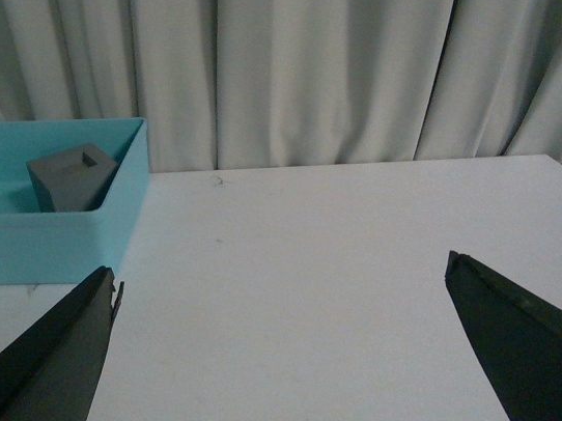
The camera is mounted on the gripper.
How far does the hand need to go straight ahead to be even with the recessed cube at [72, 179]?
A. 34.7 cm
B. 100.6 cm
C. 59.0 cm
A
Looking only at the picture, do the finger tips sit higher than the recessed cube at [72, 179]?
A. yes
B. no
B
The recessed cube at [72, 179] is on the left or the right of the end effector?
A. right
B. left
B
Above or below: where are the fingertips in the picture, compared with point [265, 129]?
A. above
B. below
B
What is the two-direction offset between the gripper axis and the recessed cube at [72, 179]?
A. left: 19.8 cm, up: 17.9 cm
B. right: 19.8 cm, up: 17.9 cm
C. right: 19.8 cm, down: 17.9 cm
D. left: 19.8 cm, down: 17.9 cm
D
